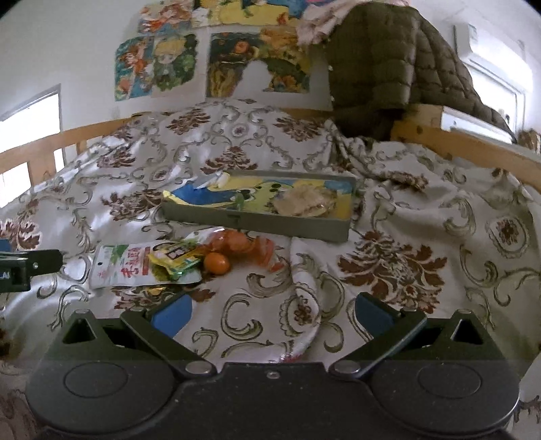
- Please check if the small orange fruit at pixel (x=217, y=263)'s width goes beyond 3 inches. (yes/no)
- no
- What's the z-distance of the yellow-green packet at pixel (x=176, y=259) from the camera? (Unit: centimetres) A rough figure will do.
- Approximately 31 centimetres.
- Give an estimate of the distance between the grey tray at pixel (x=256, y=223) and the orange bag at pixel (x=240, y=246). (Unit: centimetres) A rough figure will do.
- About 8 centimetres apart.
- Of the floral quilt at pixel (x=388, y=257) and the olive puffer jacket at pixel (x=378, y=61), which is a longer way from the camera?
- My answer is the olive puffer jacket.
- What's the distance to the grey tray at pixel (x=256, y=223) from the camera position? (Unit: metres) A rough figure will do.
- Its depth is about 0.40 metres.
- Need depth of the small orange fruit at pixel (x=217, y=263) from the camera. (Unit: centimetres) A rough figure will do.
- It's about 32 centimetres away.
